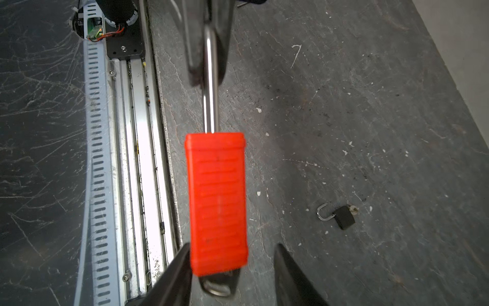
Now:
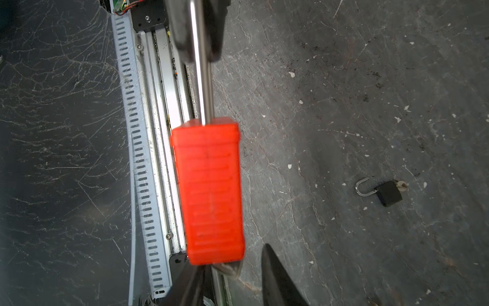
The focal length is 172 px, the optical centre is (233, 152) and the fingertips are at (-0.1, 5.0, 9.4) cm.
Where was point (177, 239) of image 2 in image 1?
[136, 279]
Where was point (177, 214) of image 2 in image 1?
[139, 249]
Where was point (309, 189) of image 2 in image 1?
[276, 215]
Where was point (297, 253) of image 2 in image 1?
[268, 283]
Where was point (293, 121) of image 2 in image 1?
[261, 151]
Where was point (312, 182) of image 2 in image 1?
[280, 208]
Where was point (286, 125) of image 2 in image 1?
[254, 154]
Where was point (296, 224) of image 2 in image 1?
[266, 253]
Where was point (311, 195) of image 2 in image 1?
[279, 222]
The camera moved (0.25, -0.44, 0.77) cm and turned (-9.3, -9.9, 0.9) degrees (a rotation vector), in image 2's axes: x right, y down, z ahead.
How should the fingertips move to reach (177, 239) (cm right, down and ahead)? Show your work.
Match in image 1: (136, 279)
Lens distortion: small
Corrected for the turn = (136, 279) rotated by (9.3, 9.9, -0.9) degrees = (180, 234)
Shift in y = 234 - 239 = -5 px, too small to triangulate
Depth ≈ 31.5 cm
Right of the camera ≈ -10.3 cm
Down from the camera ≈ 14.8 cm
Offset = (right, down, depth) - fingertips = (-10.3, 14.8, 31.5) - (-0.1, 5.0, 9.4) = (-10.2, 9.8, 22.1) cm
Is that point where the fingertips would close? no
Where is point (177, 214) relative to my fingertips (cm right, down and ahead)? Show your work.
Match in image 1: (139, 249)
Lens distortion: small
Corrected for the turn = (139, 249) rotated by (9.3, 9.9, -0.9) degrees = (181, 211)
Shift in x = 181 - 177 = 4 px, too small to triangulate
Depth ≈ 31.9 cm
Right of the camera ≈ -10.4 cm
Down from the camera ≈ 10.6 cm
Offset = (right, down, depth) - fingertips = (-10.4, 10.6, 31.9) - (-0.1, 5.0, 9.4) = (-10.3, 5.6, 22.5) cm
Is that point where the fingertips would close? no
